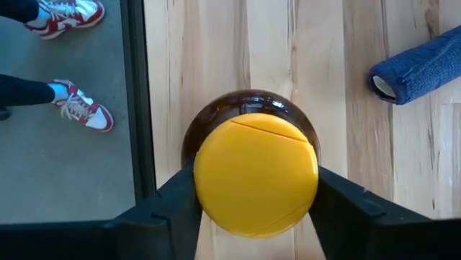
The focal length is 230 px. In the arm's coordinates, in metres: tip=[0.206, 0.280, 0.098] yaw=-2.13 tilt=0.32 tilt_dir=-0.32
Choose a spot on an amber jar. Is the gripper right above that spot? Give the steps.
Amber jar: at (251, 170)
Spot straight below the gripper: (256, 172)
Gap right in the image ≈ -0.002 m
Gap up in the image ≈ 0.006 m
Image right, in the arm's axes = (cos(yaw), sin(yaw)) = (cos(-2.13), sin(-2.13)) = (-0.531, -0.848)
Image up, in the arm's axes = (-sin(yaw), cos(yaw)) = (0.848, -0.531)
Move = gap right * image right + gap up * image up = -0.002 * (-0.531, -0.848) + 0.006 * (0.848, -0.531) = (0.006, -0.001) m
Target = tip + move = (0.206, 0.280) + (0.006, -0.001) = (0.212, 0.279) m
Length of the move = sqrt(0.006^2 + (-0.001)^2) = 0.006 m
Lined up (within 0.02 m)? 0.006 < 0.02, so yes
